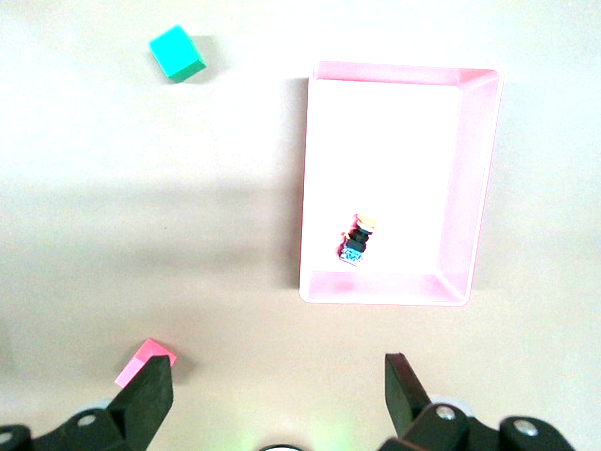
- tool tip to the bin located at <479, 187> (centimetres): 43
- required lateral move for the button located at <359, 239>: right
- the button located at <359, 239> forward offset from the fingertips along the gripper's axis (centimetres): 41
